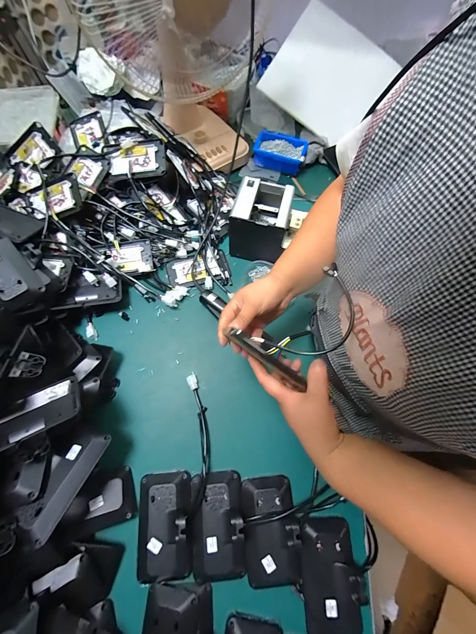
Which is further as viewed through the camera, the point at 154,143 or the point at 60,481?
the point at 154,143

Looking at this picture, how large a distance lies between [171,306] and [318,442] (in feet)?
1.431

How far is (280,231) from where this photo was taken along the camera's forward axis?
0.546 metres

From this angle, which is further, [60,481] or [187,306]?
[187,306]

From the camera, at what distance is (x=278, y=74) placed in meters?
0.794

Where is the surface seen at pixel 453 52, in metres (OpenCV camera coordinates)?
(0.167, -0.205, 0.197)

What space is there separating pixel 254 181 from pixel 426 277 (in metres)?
0.463

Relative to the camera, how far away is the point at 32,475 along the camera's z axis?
1.235 feet

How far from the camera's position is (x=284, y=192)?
1.924 ft

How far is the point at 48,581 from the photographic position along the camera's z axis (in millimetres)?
391

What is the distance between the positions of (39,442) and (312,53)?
3.966 ft

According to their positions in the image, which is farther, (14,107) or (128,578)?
(14,107)

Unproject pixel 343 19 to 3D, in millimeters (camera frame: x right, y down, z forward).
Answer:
(320, -903, 771)

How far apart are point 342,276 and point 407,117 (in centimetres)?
15.9

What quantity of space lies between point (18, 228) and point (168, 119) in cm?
54.0

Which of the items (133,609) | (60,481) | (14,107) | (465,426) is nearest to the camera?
(465,426)

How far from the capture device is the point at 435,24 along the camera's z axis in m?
0.781

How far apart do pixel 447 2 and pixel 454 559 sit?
1339mm

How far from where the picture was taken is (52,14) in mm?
824

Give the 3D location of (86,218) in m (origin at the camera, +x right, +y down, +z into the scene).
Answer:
(-0.373, -0.242, 0.624)

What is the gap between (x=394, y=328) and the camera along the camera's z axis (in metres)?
0.254

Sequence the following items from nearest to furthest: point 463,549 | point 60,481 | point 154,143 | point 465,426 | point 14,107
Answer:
1. point 465,426
2. point 463,549
3. point 60,481
4. point 154,143
5. point 14,107

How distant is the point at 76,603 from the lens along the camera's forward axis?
39.8 cm
